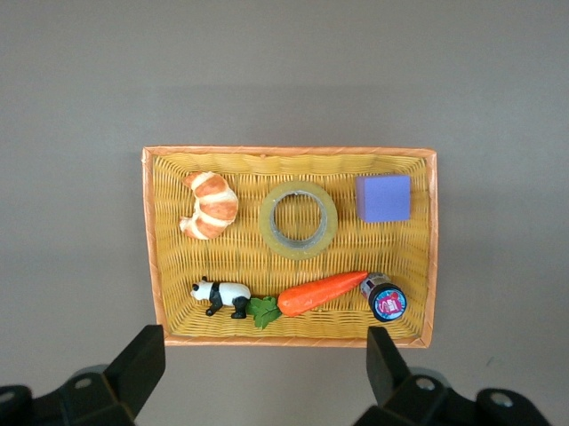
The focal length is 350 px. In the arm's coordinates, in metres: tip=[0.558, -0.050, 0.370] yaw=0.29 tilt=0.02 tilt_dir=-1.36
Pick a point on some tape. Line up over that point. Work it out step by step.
Tape: at (293, 248)
Where the gripper would land: (281, 231)
Error right in the image ≈ 0.018 m
Error up in the image ≈ -0.018 m
Image right, in the arm's axes = (cos(yaw), sin(yaw)) = (cos(0.29), sin(0.29)) = (0.958, 0.286)
Image up, in the arm's axes = (-sin(yaw), cos(yaw)) = (-0.286, 0.958)
Move = error right × image right + error up × image up = 0.018 × (0.958, 0.286) + (-0.018) × (-0.286, 0.958) = (0.022, -0.012) m
New position = tip + move = (0.558, -0.050) + (0.022, -0.012) = (0.580, -0.062) m
Distance to move = √(0.022² + (-0.012)²) = 0.025 m
Lined up before the move (within 0.02 m)? 0.025 ≥ 0.02, so no
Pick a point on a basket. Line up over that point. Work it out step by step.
Basket: at (397, 248)
Where the gripper would land: (281, 231)
Error right in the image ≈ 0.179 m
Error up in the image ≈ -0.030 m
Image right, in the arm's axes = (cos(yaw), sin(yaw)) = (cos(0.29), sin(0.29)) = (0.958, 0.286)
Image up, in the arm's axes = (-sin(yaw), cos(yaw)) = (-0.286, 0.958)
Move = error right × image right + error up × image up = 0.179 × (0.958, 0.286) + (-0.030) × (-0.286, 0.958) = (0.180, 0.022) m
New position = tip + move = (0.558, -0.050) + (0.180, 0.022) = (0.738, -0.028) m
Distance to move = √(0.180² + 0.022²) = 0.181 m
Lined up before the move (within 0.02 m)? 0.181 ≥ 0.02, so no
